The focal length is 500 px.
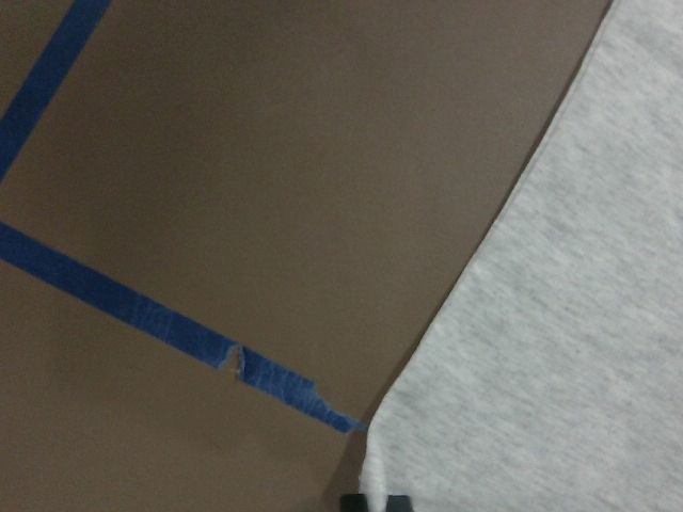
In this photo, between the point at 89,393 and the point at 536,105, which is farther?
the point at 536,105

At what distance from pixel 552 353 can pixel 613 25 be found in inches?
4.79

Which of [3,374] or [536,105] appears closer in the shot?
[3,374]

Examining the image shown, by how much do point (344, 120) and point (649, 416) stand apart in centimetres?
14.8

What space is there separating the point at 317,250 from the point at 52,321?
8.6 cm

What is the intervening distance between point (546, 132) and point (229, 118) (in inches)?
4.35

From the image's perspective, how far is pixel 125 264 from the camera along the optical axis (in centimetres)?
15.9

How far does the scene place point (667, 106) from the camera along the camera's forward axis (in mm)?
181

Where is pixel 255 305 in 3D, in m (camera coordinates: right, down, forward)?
(-0.028, 0.015, 0.162)

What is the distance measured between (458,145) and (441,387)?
0.273ft

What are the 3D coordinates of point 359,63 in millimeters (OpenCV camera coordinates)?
(6, -67, 170)

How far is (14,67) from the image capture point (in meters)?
0.159

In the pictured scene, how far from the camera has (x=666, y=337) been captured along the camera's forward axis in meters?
0.176

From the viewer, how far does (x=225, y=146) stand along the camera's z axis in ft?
0.539

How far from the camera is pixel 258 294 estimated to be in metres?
0.163

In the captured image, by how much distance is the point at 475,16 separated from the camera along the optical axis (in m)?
0.176

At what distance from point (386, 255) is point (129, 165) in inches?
3.51

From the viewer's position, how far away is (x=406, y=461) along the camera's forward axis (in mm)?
164

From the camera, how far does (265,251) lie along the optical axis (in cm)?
16.4

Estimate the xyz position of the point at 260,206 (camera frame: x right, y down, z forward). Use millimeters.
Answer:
(-27, -17, 164)
